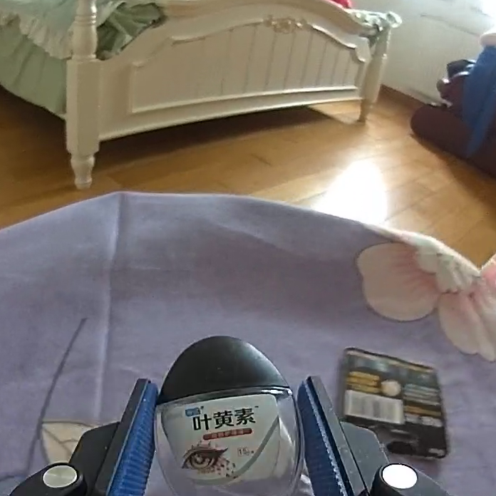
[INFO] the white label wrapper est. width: 3.1cm
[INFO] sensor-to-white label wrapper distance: 10.6cm
